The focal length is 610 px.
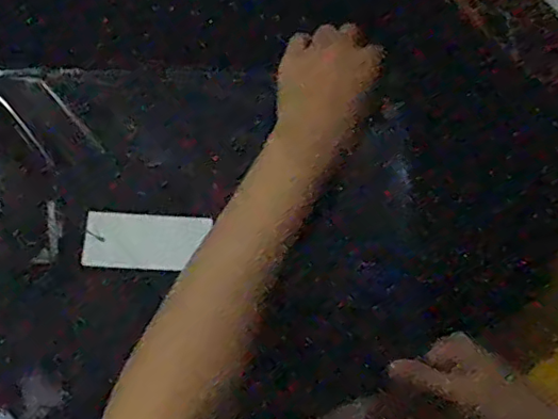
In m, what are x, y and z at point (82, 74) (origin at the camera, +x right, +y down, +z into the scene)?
(-0.149, -0.103, 0.465)

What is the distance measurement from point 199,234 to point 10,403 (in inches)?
6.78

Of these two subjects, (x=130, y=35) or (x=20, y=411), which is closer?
(x=20, y=411)

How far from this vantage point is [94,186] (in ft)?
1.490

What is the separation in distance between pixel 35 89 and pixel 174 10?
12.0 cm

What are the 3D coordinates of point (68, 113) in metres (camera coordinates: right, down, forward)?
(-0.159, -0.072, 0.461)

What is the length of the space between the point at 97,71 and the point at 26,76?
0.173 feet

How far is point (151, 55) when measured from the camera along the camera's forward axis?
46.5 cm

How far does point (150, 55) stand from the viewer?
0.465 meters

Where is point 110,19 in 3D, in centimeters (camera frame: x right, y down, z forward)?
(-12.7, -14.2, 45.9)

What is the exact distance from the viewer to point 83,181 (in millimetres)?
454

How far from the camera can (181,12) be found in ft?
1.494

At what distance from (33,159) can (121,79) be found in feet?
0.290

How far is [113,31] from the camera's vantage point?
461 millimetres

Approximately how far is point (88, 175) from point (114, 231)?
0.049 metres

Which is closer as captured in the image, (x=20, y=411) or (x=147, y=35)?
(x=20, y=411)

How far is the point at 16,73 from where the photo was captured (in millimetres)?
460

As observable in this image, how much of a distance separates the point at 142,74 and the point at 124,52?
0.021m

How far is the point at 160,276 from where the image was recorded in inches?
16.97

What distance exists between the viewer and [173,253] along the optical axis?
1.425 feet
